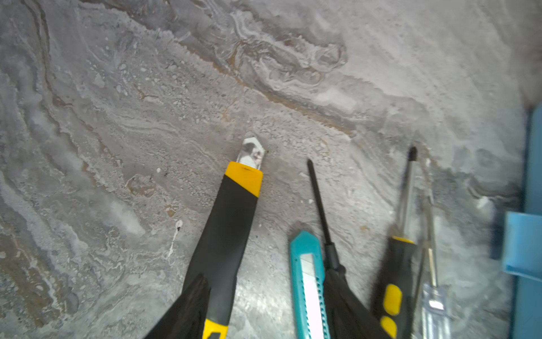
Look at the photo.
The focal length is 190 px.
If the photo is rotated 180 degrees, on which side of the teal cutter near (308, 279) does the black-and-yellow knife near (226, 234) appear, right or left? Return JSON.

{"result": "right"}

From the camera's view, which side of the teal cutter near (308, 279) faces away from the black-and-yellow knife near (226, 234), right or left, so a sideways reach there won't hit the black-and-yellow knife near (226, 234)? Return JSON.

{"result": "right"}

